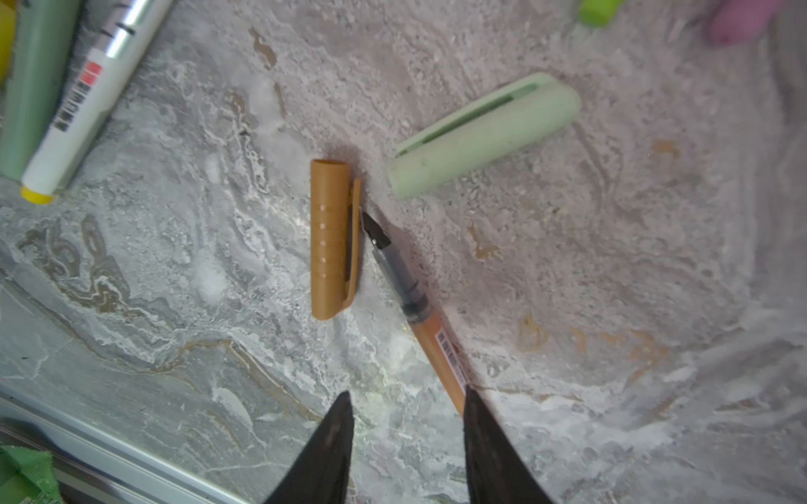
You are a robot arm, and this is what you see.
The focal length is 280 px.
The brown cap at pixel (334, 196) is located 7.0 centimetres from the end effector's fingertips.
